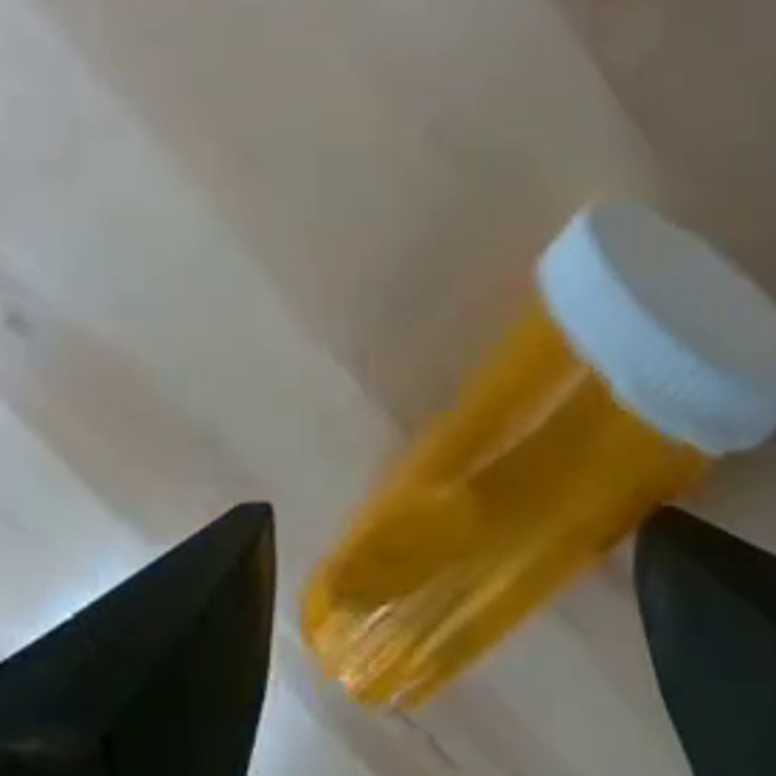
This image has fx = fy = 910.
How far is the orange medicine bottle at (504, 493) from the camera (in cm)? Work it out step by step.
Physical size ≈ 7.2 cm
Edges: (326, 673), (733, 265)
Size in the image = √((733 - 326)² + (673 - 265)²) = 576 px
Distance = focal length · physical size / size in the image = 910 · 7.2 / 576 = 11.4 cm
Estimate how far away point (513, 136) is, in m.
0.102
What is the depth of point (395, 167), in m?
0.107
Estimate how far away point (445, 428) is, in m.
0.110
